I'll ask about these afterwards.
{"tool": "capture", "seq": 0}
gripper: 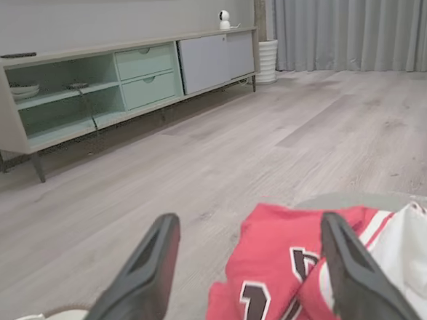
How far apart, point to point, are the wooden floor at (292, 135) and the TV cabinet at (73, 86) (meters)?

Approx. 1.08 metres

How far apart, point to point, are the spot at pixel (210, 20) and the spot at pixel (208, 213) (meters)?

Approx. 2.12 metres

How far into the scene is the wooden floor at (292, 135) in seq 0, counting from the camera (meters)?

Approx. 1.81 metres

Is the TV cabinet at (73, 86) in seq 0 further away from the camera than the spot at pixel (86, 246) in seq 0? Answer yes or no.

Yes

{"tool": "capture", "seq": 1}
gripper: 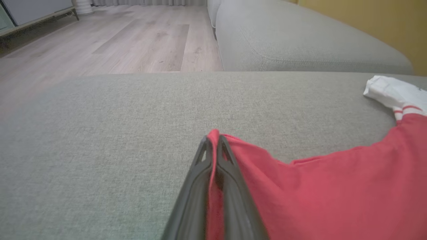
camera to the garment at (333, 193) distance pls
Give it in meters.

Approx. 0.12 metres

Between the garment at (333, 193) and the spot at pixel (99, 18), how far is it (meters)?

Approx. 2.85 metres

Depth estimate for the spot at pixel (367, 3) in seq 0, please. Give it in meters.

Approx. 3.23 metres

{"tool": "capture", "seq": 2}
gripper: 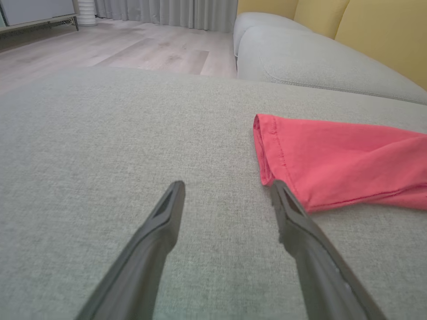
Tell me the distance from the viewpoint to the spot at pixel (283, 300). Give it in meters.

Approx. 0.12 metres

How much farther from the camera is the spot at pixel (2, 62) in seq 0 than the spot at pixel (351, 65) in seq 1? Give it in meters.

0.98 metres

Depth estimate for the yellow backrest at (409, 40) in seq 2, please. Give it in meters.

Approx. 0.78 metres

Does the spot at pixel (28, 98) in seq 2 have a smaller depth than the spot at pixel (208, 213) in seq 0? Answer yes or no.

Yes

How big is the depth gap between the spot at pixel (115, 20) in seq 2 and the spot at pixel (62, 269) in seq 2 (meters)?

Approx. 2.96 metres

